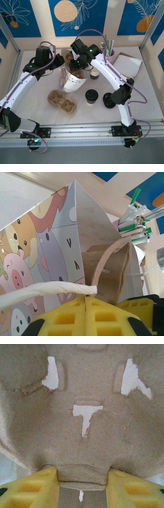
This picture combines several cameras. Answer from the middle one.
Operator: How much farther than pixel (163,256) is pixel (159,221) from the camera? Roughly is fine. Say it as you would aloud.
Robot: sixty-four centimetres
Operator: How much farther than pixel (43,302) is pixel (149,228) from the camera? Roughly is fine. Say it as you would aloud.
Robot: twenty-three centimetres
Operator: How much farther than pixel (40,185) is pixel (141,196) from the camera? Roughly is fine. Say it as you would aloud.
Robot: thirteen centimetres
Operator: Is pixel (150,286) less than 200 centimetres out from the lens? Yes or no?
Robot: yes
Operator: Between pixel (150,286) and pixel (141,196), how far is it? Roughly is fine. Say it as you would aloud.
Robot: forty-eight centimetres
